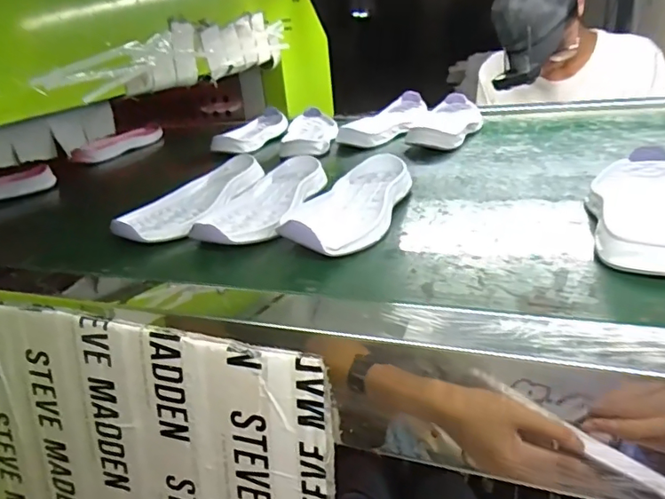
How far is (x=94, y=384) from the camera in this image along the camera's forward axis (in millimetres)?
384

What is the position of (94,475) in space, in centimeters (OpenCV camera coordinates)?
(-19.2, 18.3, 40.8)

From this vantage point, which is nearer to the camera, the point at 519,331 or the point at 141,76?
the point at 519,331

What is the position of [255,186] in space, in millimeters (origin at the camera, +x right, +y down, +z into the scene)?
(-89, -73, 593)

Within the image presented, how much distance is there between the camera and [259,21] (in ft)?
3.02

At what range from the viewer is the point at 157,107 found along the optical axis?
114.3 centimetres

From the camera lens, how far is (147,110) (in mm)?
1122

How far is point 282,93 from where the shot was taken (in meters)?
1.06

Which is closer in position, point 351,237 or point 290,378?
point 290,378

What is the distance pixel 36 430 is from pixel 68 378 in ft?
0.23

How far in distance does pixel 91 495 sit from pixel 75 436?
5.5 cm

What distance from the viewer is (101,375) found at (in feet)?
1.25

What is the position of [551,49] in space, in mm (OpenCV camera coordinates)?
(465, -427, 1149)

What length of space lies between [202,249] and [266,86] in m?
0.63

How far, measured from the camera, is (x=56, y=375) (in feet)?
1.30

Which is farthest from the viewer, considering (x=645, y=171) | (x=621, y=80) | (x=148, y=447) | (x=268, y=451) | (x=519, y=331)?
(x=621, y=80)

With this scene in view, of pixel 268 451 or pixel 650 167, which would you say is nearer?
pixel 268 451

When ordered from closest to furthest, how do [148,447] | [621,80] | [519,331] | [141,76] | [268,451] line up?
1. [519,331]
2. [268,451]
3. [148,447]
4. [141,76]
5. [621,80]

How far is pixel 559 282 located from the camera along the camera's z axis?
355 mm

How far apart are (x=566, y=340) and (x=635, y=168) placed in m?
0.31

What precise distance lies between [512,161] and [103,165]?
0.63 metres

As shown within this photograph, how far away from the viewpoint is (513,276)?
14.53 inches

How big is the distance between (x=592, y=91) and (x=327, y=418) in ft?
4.34
